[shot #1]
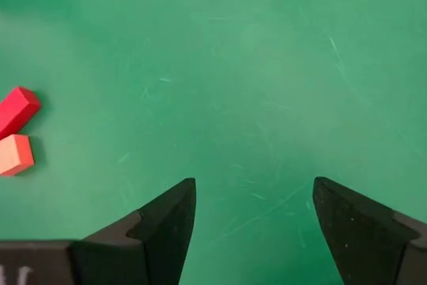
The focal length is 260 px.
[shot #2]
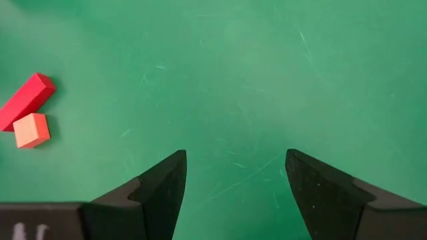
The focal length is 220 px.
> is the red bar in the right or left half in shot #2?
left
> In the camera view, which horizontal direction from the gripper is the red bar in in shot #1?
left
